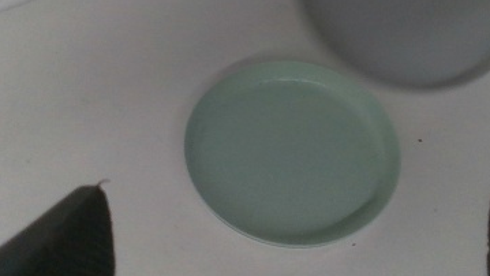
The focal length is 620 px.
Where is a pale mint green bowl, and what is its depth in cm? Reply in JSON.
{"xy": [291, 148], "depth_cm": 54.0}
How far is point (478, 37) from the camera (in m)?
0.640
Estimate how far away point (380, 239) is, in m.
0.499
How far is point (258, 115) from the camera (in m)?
0.560
